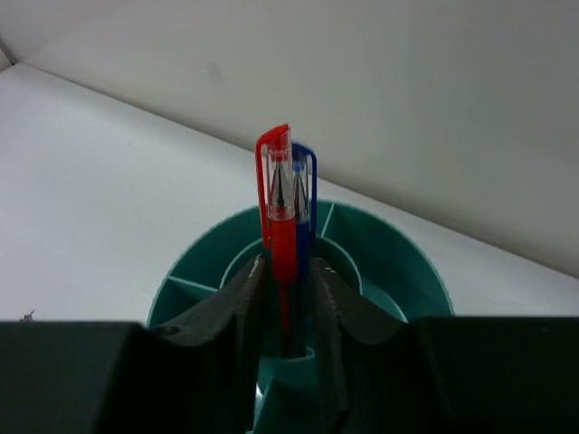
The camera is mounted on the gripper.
**Question:** Say how much deeper point 109,29 sits than point 531,23. No need to be exact. Write numbers in words.
**Answer:** twenty-two centimetres

**Question:** How far is point 450,155 from point 33,372? No need to be exact. Write numbers in words.
**Answer:** twenty-nine centimetres

**Question:** In three-dimensional space, how far apart are point 139,258 and point 376,80? No need to be exact. Write numbers in words.
**Answer:** twenty-five centimetres

**Question:** What's the camera's distance to point 376,80? No need to be exact. Write numbers in words.
**Answer:** twenty-six centimetres

**Question:** Can you tell how far point 139,258 is from the camera? No need to be exact. Write numbers in words.
**Answer:** thirty-two centimetres

